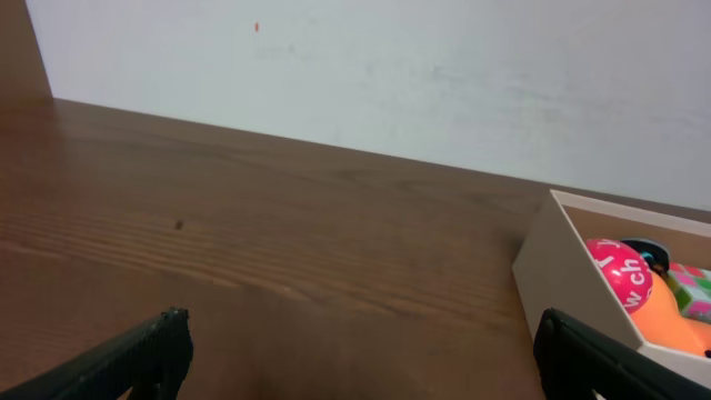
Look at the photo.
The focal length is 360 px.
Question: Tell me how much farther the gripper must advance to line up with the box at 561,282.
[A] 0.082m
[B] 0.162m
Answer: B

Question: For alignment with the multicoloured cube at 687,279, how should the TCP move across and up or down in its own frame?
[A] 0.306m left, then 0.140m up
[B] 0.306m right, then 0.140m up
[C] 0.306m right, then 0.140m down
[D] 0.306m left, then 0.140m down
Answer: C

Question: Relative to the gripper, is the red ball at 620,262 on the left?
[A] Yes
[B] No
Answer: B

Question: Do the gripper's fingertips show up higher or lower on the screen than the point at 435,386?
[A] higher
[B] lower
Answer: A

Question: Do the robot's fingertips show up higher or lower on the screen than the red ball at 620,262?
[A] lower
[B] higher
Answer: A

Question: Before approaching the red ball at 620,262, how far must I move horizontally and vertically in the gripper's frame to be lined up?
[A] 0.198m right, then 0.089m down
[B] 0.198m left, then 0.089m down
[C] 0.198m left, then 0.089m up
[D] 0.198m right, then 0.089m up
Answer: A

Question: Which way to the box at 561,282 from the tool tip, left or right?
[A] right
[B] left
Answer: A

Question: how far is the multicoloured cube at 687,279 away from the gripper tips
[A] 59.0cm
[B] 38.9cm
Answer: B

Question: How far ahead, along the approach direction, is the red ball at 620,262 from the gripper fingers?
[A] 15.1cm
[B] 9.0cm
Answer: A

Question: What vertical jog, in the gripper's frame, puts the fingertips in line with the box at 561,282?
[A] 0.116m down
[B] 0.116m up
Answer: A

